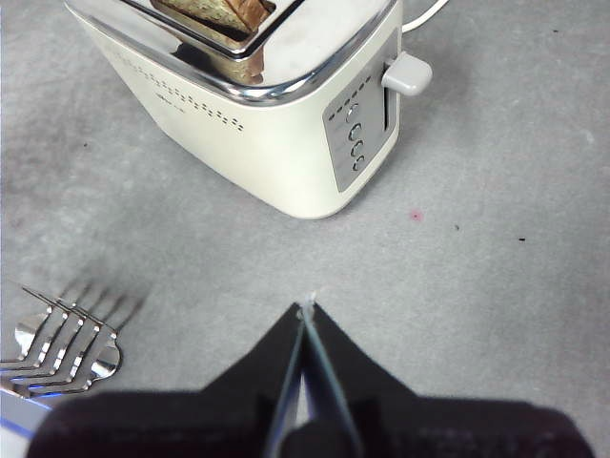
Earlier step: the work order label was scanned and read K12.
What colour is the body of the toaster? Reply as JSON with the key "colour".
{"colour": "cream"}

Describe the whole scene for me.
The camera looks down at a grey, slightly marked surface with a toaster near the top, holding bread in its slot. At the lower left is a shiny metal object with prongs, casting a shadow. The dark gripper reaches in from the bottom edge.

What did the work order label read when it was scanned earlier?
The work order label read K12.

Could you estimate how far the spot at (315,62) is from the camera? No need to be exact. Spell it out.
Two hundred fifty-two millimetres

What distance is the spot at (193,364) from the camera at? No need to be exact. Spell it out.
Three hundred seventy-six millimetres

Is it the case that the spot at (350,169) lies farther from the camera than the spot at (301,102)?
Yes

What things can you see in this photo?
I can see a toaster with bread in it, a metal object with fork-like prongs, a grey surface and the gripper at the bottom edge.

Report the depth value at the grey table at (497,286). No need to be exact. Spell it out.
Three hundred fifty-nine millimetres

